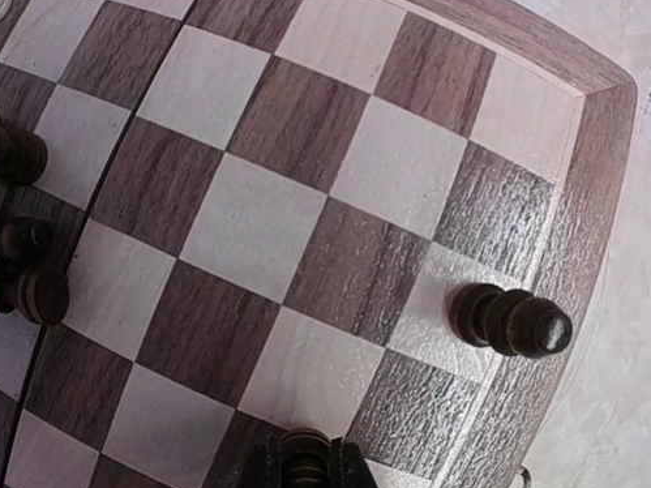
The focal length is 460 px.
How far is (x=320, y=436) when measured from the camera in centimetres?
11.0

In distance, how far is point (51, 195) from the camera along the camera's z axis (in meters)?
0.114

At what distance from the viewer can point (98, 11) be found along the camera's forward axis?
0.385 feet

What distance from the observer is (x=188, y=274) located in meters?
0.116

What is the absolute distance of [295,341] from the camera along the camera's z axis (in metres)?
0.117

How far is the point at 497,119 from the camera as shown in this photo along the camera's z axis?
12.4 centimetres

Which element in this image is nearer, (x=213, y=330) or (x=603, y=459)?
(x=213, y=330)

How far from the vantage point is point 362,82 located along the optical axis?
12.1 centimetres

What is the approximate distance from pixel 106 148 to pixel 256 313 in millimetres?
62

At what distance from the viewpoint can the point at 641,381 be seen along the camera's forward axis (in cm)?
14.9

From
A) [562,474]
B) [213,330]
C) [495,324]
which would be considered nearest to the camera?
[495,324]

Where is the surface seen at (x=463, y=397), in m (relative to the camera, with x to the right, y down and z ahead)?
(0.039, 0.042, 0.119)

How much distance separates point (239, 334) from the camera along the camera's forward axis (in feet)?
0.380

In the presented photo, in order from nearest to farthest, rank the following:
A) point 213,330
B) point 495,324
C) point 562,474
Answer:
point 495,324 < point 213,330 < point 562,474

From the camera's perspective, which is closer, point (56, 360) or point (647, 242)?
point (56, 360)

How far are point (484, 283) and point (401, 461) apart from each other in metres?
0.054

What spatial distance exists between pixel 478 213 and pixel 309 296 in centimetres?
5.1

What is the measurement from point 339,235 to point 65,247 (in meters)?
0.075

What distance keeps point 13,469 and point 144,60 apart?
13.1 cm

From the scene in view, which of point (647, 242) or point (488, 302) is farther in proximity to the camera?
point (647, 242)

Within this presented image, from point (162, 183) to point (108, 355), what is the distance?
0.049 metres

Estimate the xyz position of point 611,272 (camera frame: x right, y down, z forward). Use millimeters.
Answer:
(107, 11, 150)

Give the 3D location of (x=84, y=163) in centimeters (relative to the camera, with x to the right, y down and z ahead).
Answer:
(-6.7, -2.2, 11.5)
